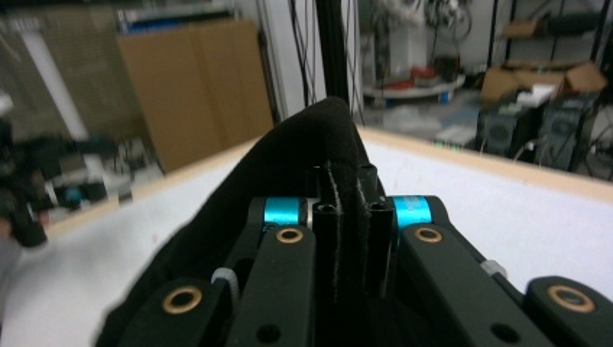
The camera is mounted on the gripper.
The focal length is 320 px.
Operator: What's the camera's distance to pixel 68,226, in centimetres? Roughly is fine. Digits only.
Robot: 43
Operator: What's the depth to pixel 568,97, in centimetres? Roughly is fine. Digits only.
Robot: 145
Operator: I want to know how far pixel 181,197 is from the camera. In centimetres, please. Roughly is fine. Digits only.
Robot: 46
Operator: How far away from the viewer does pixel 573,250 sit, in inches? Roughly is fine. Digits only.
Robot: 11
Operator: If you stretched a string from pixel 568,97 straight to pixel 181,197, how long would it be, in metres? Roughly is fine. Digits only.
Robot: 1.76
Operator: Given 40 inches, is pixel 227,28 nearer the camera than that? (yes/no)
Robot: no
